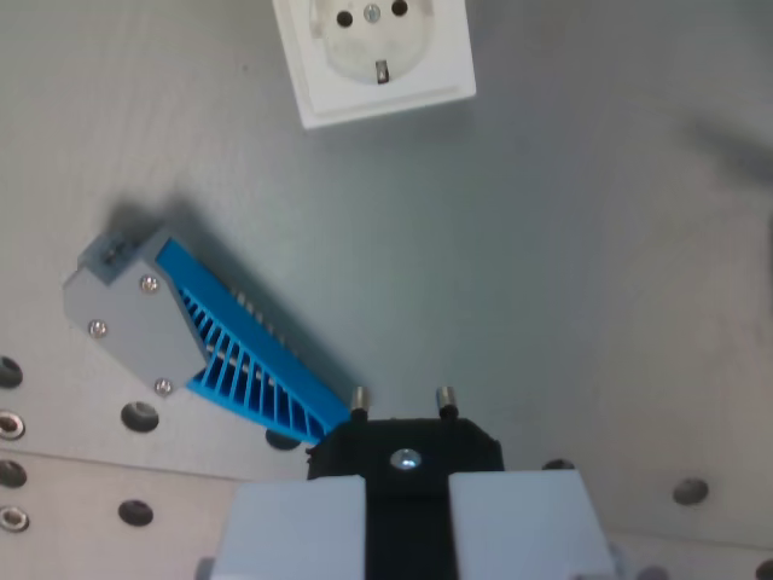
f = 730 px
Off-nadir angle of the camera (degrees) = 26°
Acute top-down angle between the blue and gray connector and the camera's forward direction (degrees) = 38°
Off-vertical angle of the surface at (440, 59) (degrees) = 86°
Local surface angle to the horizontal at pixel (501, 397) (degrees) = 0°
